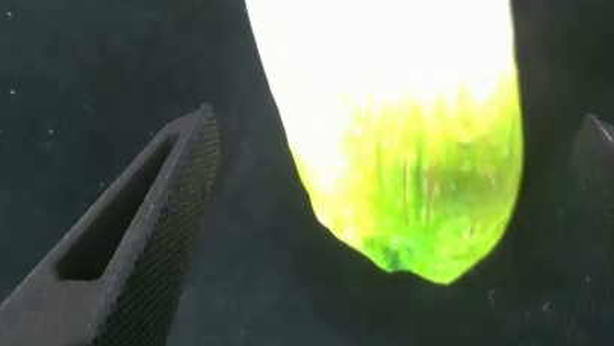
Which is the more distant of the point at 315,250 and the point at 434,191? The point at 315,250.
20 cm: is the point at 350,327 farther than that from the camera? Yes.
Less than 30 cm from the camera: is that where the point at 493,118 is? Yes.
